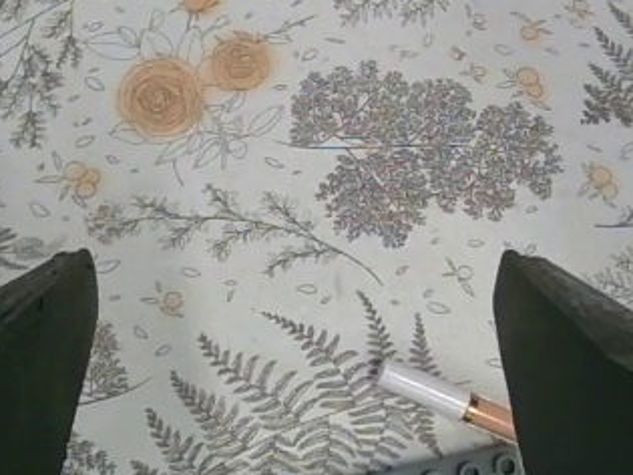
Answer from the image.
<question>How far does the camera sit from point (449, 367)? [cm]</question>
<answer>Approx. 38.9 centimetres</answer>
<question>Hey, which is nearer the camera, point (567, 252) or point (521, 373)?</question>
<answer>Point (521, 373)</answer>
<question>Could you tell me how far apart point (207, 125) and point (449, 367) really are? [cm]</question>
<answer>Approx. 15.3 centimetres</answer>
